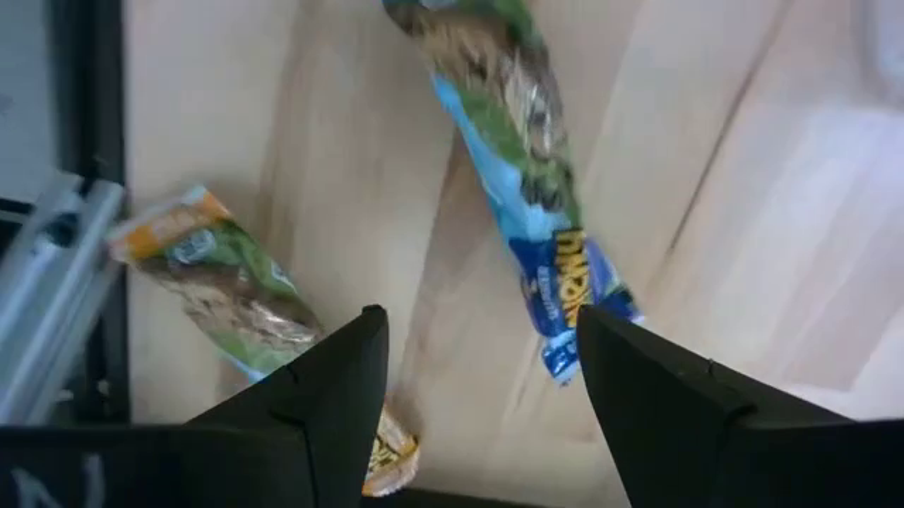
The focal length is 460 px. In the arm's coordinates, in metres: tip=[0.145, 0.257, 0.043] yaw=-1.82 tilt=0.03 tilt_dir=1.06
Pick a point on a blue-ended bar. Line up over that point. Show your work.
Blue-ended bar: pixel (516, 170)
Going straight down, the gripper lands at: (485, 255)
Error right in the image ~ 0.007 m
Error up in the image ~ 0.033 m
Image right, in the arm's axes = (cos(yaw), sin(yaw)) = (cos(-1.82), sin(-1.82)) = (-0.247, -0.969)
Image up, in the arm's axes = (-sin(yaw), cos(yaw)) = (0.969, -0.247)
Move = error right * image right + error up * image up = 0.007 * (-0.247, -0.969) + 0.033 * (0.969, -0.247) = (0.030, -0.015) m
New position = tip + move = (0.145, 0.257) + (0.030, -0.015) = (0.175, 0.242) m
Distance to move = sqrt(0.030**2 + (-0.015)**2) = 0.034 m
Lined up already (within 0.02 m)? 0.034 >= 0.02, so no
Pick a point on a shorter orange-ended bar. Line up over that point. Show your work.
Shorter orange-ended bar: pixel (233, 289)
Going straight down, the gripper lands at: (485, 255)
Error right in the image ~ -0.074 m
Error up in the image ~ -0.002 m
Image right, in the arm's axes = (cos(yaw), sin(yaw)) = (cos(-1.82), sin(-1.82)) = (-0.247, -0.969)
Image up, in the arm's axes = (-sin(yaw), cos(yaw)) = (0.969, -0.247)
Move = error right * image right + error up * image up = -0.074 * (-0.247, -0.969) + (-0.002) * (0.969, -0.247) = (0.016, 0.072) m
New position = tip + move = (0.145, 0.257) + (0.016, 0.072) = (0.161, 0.329) m
Distance to move = sqrt(0.016**2 + 0.072**2) = 0.074 m
Lined up already (within 0.02 m)? 0.074 >= 0.02, so no
